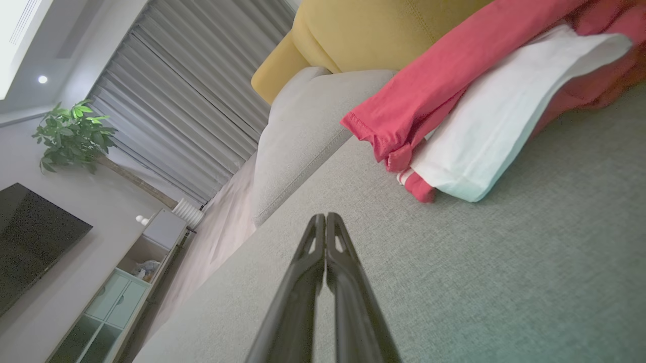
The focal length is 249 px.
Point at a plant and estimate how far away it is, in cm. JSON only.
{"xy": [71, 135], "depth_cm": 247.9}
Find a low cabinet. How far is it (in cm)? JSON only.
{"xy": [127, 288], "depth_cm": 197.9}
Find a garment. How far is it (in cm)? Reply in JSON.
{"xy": [484, 100], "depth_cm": 16.4}
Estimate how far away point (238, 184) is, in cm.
303.3
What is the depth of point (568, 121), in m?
0.154
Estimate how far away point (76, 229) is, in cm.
221.4
